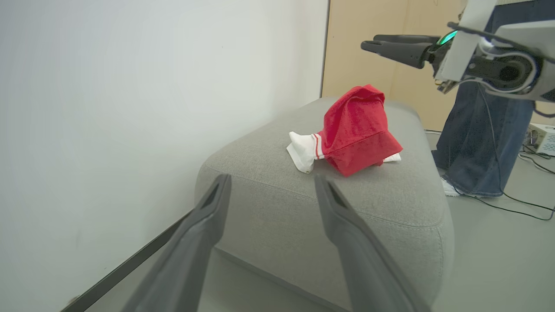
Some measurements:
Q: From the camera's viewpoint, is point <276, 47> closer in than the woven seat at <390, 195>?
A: No.
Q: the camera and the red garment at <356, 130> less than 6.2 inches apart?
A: No.
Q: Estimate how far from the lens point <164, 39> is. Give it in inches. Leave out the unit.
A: 22
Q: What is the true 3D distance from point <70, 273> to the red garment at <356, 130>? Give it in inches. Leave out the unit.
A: 27
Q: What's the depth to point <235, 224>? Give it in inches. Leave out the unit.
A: 18
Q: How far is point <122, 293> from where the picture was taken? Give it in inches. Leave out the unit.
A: 22
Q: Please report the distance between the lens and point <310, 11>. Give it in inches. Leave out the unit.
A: 51
